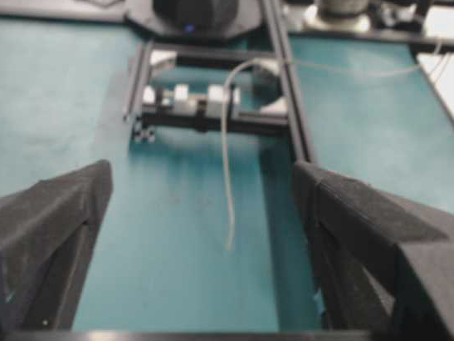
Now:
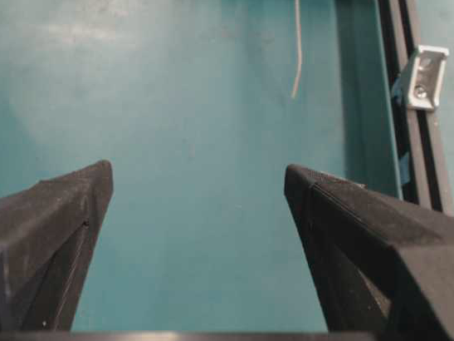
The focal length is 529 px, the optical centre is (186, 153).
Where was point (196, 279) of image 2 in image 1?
out of view
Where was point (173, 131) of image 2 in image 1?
[131, 283]
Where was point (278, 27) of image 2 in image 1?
[215, 192]
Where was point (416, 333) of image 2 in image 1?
on the gripper
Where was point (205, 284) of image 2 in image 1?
out of view
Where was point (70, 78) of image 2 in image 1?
hidden
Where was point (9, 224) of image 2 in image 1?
on the gripper
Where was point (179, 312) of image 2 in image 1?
out of view
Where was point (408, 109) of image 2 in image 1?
hidden
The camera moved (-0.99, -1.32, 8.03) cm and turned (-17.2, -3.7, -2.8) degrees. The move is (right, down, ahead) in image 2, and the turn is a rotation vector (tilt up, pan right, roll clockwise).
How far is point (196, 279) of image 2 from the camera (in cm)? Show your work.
Same point in image 1: out of view, so can't triangulate
Estimated depth ≈ 29.3 cm
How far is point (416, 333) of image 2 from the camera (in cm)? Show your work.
Same point in image 1: it moves with the camera, so can't triangulate
Estimated depth ≈ 8.6 cm
